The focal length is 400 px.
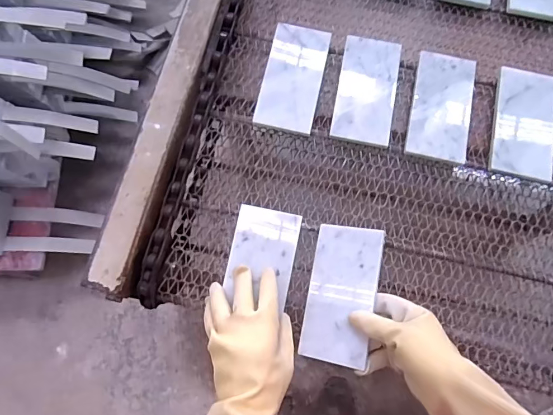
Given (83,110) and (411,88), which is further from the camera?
(83,110)

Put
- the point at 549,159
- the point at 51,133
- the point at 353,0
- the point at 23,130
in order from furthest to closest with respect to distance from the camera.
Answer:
1. the point at 51,133
2. the point at 23,130
3. the point at 353,0
4. the point at 549,159

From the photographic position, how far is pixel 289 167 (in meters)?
0.533

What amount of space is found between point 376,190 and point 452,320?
7.23 inches

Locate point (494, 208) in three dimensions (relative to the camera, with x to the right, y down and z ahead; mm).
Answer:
(284, 2, 516)

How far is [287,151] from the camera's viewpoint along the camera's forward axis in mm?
538

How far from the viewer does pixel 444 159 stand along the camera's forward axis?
1.700 ft

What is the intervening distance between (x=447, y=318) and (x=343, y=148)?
0.819 feet

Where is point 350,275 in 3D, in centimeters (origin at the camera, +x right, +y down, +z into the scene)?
(8.6, 7.8, 46.2)

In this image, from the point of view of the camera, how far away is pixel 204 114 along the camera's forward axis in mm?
551

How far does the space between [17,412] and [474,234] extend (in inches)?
49.11

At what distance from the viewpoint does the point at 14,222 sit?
3.498 ft

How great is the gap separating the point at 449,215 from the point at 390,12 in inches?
12.62

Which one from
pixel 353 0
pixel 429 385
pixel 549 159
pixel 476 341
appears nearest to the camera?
pixel 429 385

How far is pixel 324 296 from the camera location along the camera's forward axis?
46.2 centimetres

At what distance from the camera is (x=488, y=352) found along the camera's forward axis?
47.2 centimetres

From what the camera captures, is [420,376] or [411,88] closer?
[420,376]

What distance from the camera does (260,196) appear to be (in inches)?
20.52

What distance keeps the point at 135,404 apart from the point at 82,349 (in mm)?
220

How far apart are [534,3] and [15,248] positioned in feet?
4.007

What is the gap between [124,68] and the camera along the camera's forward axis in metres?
1.452

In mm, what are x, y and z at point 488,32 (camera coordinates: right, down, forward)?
(322, -264, 600)

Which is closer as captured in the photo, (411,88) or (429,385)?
(429,385)
